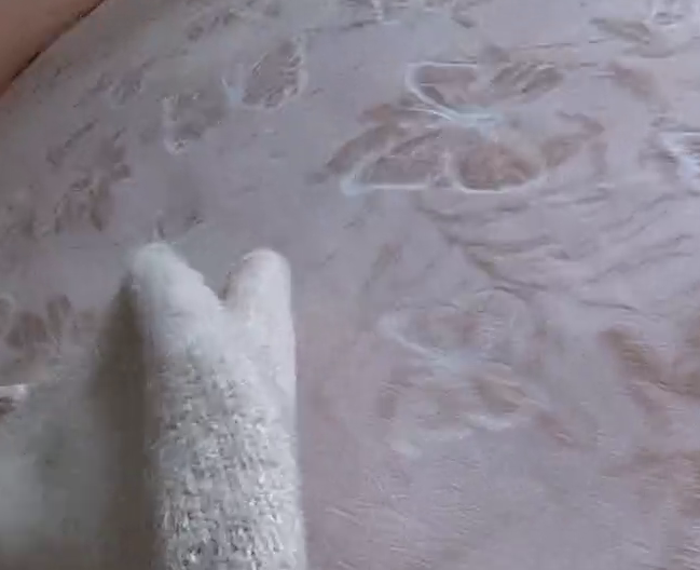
- estimated 3D distance, the point at [142, 64] to the point at [533, 1]: 39.6 cm
- the point at [468, 298] z-depth: 29.2 cm
- depth of the point at [1, 173]: 63.0 cm
